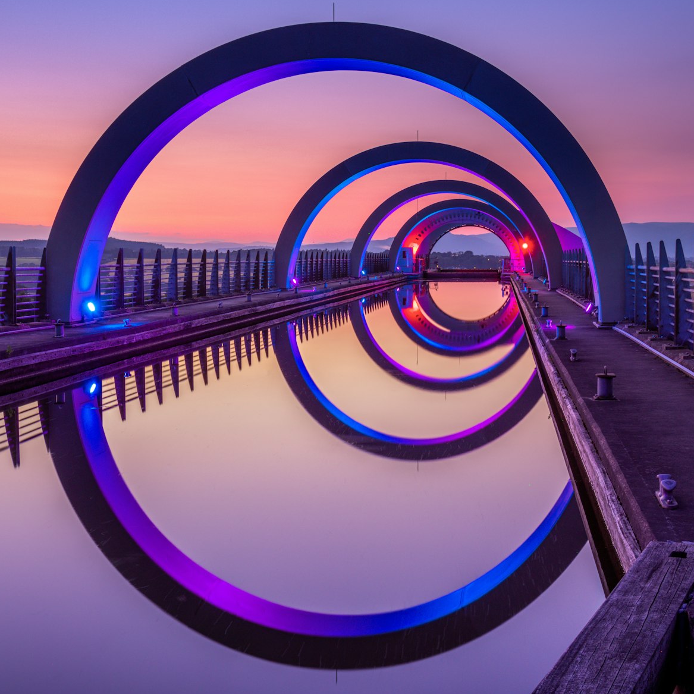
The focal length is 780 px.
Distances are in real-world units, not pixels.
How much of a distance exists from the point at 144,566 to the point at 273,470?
80.6 inches

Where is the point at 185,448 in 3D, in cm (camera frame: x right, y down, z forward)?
(-142, 90, 686)

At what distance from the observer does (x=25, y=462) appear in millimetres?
6245

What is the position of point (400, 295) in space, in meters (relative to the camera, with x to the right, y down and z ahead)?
(2.37, -2.29, 34.35)

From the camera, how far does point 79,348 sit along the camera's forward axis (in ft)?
38.0

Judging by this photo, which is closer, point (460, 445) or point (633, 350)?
point (460, 445)

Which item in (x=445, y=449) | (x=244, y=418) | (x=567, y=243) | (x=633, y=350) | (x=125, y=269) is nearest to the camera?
(x=445, y=449)

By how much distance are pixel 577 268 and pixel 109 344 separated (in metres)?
15.4

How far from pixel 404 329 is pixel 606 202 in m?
6.00

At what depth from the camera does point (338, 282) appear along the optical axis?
3642 cm

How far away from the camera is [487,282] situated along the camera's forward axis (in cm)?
5497

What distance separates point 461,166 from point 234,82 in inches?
651

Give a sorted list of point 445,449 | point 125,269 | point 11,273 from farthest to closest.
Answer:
1. point 125,269
2. point 11,273
3. point 445,449

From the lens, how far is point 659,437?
216 inches

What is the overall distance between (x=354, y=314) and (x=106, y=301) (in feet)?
24.3

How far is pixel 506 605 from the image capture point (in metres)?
3.75

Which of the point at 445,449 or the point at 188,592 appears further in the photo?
the point at 445,449

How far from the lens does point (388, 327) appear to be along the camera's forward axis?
1897 centimetres

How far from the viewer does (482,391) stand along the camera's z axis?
1010 cm

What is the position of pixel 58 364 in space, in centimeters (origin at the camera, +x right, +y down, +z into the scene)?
(-407, 24, 1095)

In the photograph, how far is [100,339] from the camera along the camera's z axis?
1229 cm

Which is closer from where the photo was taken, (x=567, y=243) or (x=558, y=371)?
(x=558, y=371)

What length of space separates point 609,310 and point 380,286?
2604 cm
